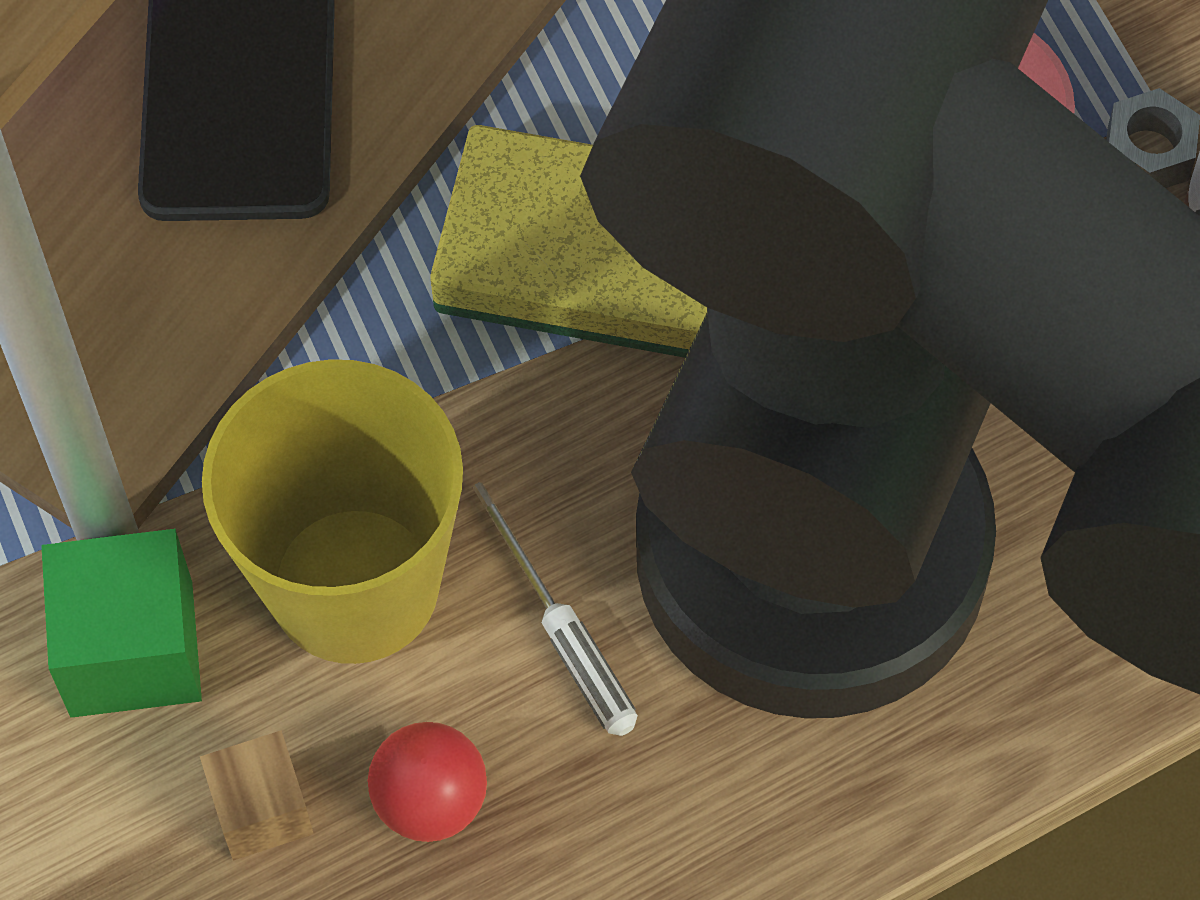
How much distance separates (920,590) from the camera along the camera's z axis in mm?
1066

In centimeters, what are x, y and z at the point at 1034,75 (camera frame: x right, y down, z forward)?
(16.2, -14.0, 117.7)

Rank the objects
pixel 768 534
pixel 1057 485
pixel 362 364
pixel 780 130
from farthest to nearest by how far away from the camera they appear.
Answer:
1. pixel 1057 485
2. pixel 362 364
3. pixel 768 534
4. pixel 780 130

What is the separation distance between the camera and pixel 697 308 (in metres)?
1.125

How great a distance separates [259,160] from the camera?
3.799ft

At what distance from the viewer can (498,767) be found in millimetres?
1077

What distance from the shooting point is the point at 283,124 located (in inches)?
45.85

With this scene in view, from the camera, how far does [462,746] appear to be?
3.426 ft

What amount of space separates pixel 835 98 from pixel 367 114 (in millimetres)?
417

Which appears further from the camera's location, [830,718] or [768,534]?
[830,718]

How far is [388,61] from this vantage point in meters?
1.186

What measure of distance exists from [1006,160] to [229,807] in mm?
381

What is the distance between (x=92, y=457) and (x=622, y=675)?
201 mm

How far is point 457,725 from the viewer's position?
42.66 inches

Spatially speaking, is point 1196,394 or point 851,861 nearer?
point 1196,394

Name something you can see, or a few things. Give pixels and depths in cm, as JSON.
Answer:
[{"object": "sponge", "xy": [547, 251], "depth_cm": 113.5}, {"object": "ball", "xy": [427, 781], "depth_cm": 103.4}]

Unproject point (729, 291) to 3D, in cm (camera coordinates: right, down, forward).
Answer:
(3.5, -4.3, 85.0)

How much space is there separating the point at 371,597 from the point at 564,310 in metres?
0.161
